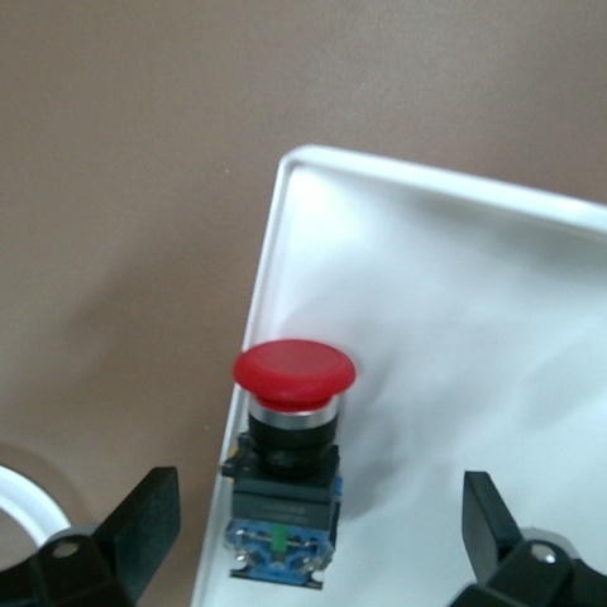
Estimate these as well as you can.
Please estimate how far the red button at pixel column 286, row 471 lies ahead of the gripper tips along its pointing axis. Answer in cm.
1.5 cm.
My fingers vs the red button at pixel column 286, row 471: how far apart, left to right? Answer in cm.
1.5 cm to the left.
